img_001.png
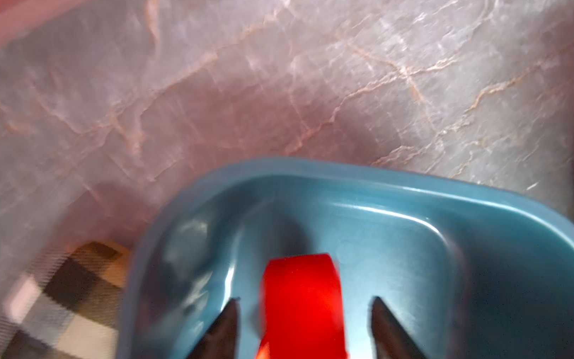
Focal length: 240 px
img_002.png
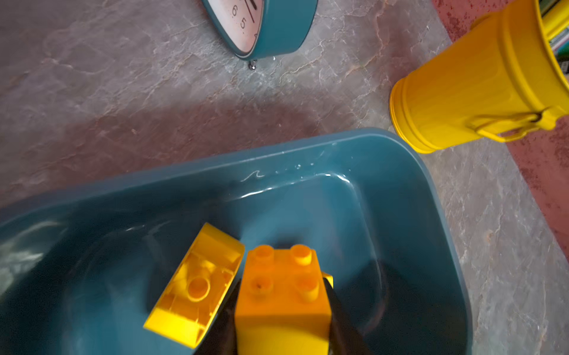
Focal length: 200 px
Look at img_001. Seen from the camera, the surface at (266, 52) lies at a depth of 143 mm.
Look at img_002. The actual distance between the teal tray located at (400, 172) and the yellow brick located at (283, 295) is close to 125 mm.
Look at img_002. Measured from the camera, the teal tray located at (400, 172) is 149 mm away.
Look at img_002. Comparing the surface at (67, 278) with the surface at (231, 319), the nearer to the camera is the surface at (231, 319).
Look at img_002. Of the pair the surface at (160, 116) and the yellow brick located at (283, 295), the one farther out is the surface at (160, 116).
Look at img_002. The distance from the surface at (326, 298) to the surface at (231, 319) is 34 mm.
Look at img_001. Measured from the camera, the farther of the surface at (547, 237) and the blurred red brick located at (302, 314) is the blurred red brick located at (302, 314).
